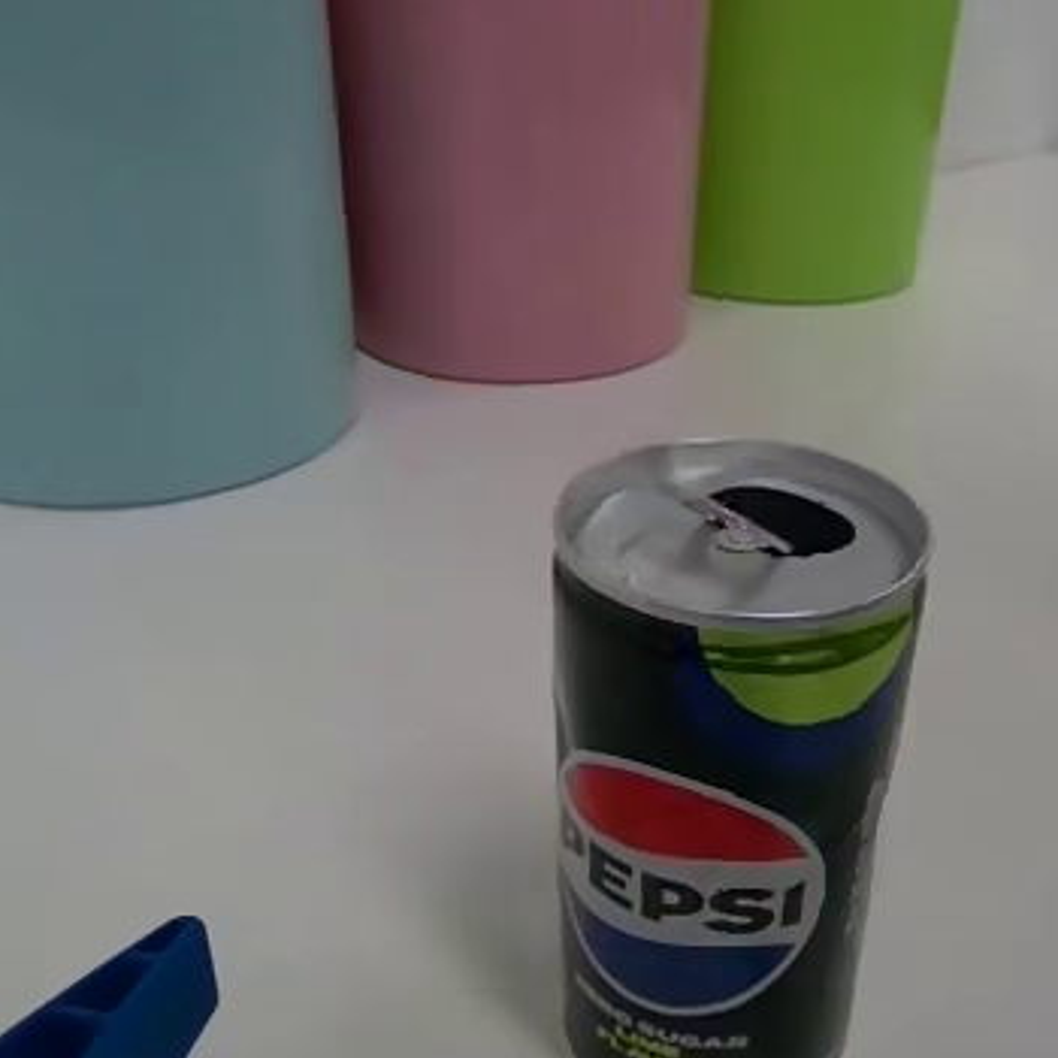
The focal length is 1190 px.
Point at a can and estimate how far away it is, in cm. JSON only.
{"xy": [733, 672], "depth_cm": 14.7}
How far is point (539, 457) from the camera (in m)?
0.42
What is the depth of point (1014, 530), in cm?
38.1
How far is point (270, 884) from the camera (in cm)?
24.2
